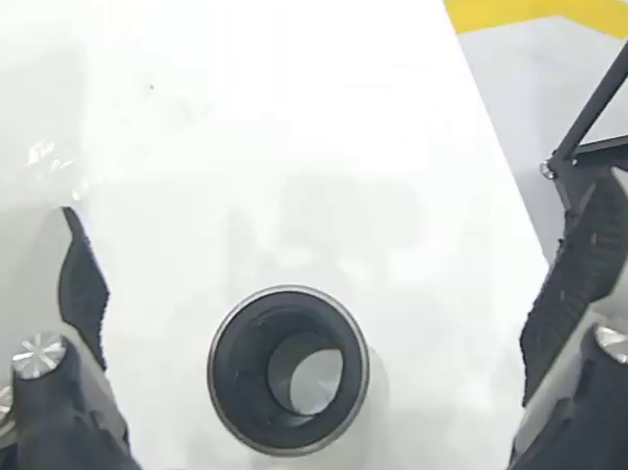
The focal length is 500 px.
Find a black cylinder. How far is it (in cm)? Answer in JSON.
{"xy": [289, 372], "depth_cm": 21.0}
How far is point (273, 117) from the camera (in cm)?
27.0
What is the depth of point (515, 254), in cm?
23.6
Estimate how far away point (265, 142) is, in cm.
26.4
